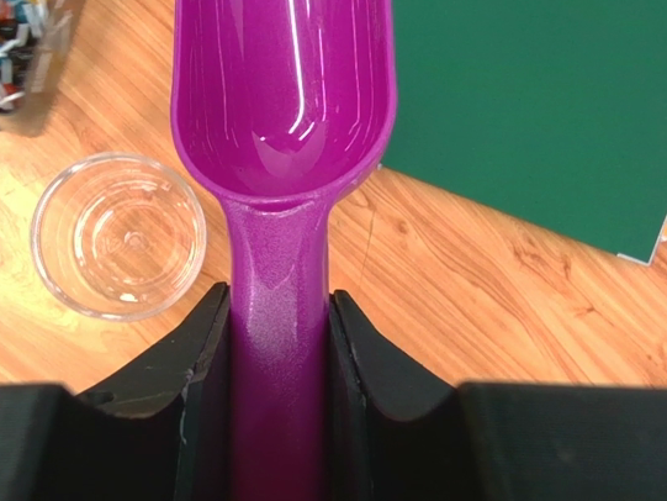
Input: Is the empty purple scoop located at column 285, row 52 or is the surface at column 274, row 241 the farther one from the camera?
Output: empty purple scoop located at column 285, row 52
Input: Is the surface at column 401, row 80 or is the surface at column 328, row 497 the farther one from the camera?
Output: surface at column 401, row 80
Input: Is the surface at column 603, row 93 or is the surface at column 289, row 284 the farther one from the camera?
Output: surface at column 603, row 93
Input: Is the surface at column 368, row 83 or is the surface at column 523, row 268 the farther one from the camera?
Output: surface at column 523, row 268
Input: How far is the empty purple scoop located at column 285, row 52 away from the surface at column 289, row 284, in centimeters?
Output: 6.8
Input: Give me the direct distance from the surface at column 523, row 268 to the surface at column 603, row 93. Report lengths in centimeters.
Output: 13.8
